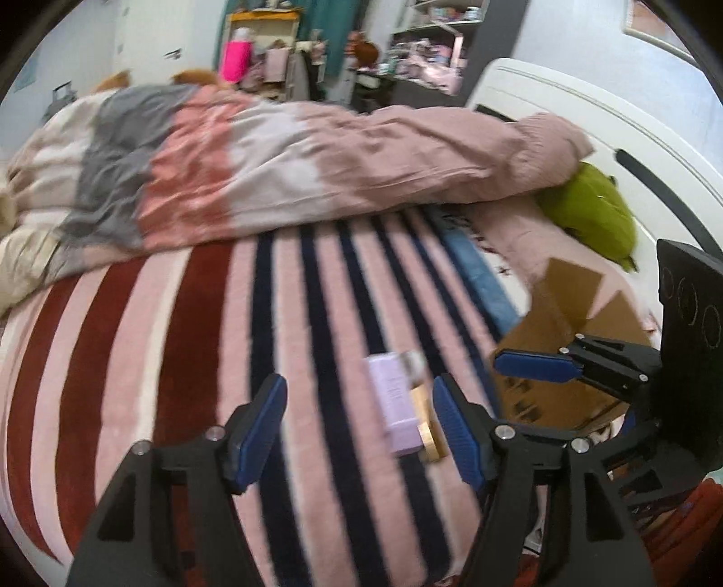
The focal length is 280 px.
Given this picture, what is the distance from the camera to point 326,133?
1.404ft

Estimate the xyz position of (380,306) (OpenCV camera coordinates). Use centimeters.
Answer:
(2.8, 0.1, 38.0)

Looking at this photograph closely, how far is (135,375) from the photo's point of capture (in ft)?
0.735

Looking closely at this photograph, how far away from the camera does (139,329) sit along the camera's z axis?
260mm

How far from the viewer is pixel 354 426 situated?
26.3cm

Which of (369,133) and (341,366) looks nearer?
(341,366)

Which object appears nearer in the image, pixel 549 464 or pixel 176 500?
pixel 549 464

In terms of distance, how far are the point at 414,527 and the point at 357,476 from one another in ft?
0.261

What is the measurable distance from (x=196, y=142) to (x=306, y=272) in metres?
0.285

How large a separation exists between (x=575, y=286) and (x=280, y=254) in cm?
42.1

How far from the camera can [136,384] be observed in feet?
0.716

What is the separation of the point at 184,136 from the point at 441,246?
53.7 centimetres

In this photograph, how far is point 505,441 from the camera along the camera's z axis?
0.069 m

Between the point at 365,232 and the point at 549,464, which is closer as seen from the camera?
the point at 549,464

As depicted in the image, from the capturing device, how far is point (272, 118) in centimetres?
40.8

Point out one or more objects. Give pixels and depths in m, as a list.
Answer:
- lilac box (396,407): 0.259 m
- gold bar (429,429): 0.263 m
- cardboard box (556,325): 0.210 m

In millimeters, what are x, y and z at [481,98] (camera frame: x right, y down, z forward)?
(602, -1027, 988)

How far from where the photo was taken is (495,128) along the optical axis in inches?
16.09
